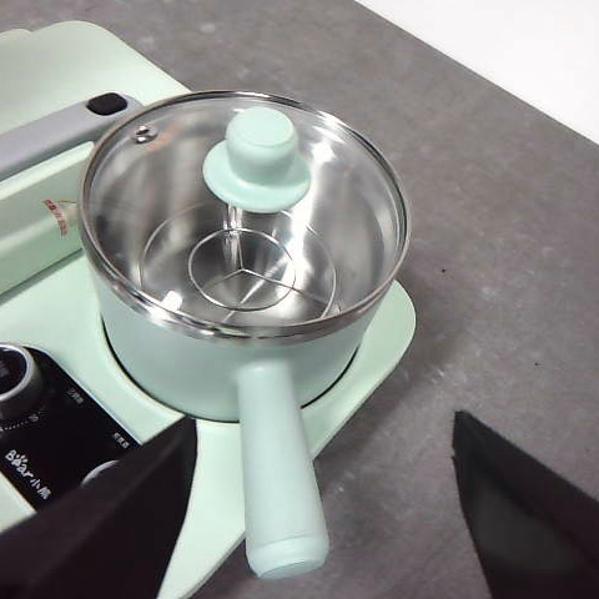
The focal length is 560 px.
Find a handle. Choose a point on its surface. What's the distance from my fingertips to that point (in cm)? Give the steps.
Where the fingertips would meet: pixel (329, 432), depth ≈ 12.3 cm
Handle: pixel (285, 523), depth ≈ 21.0 cm
Forward = object depth - fingertip depth = 21.0 - 12.3 = 8.7 cm
Right of the fingertips ≈ -1.6 cm
Down from the fingertips ≈ 5.5 cm
Straight-line distance = √(forward² + right² + down²) = √(8.7² + (-1.6)² + 5.5²) = 10.4 cm
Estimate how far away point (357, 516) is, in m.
0.338
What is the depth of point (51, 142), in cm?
29.3
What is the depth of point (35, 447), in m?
0.270
